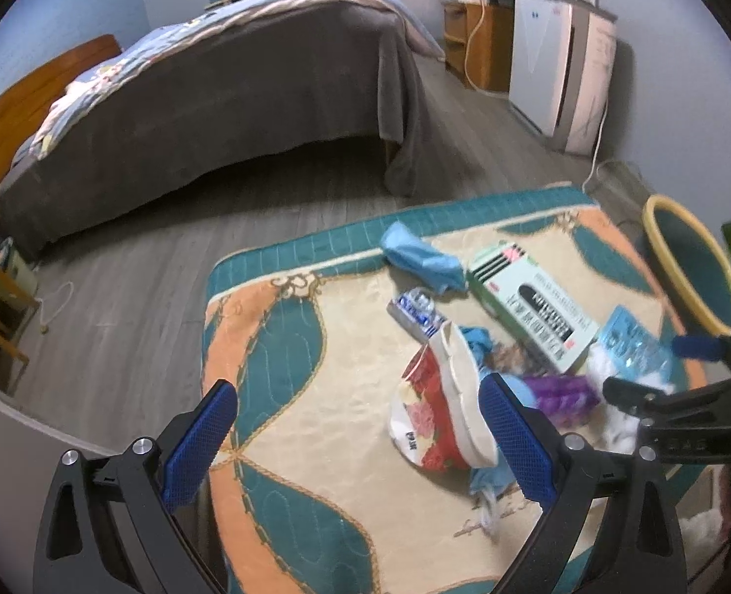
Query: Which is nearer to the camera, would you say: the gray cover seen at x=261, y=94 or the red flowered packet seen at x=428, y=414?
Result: The red flowered packet
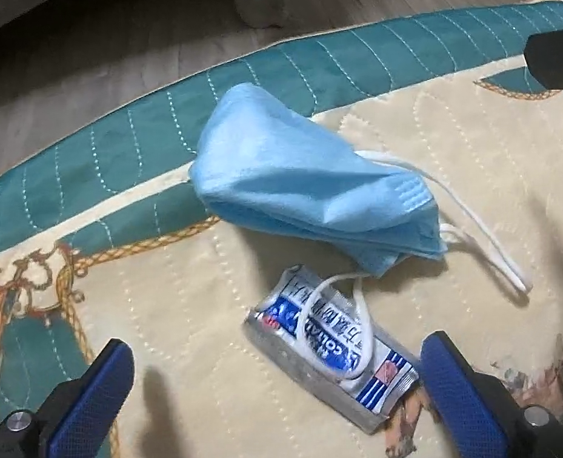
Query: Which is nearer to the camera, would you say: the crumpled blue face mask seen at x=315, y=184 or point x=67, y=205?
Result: The crumpled blue face mask seen at x=315, y=184
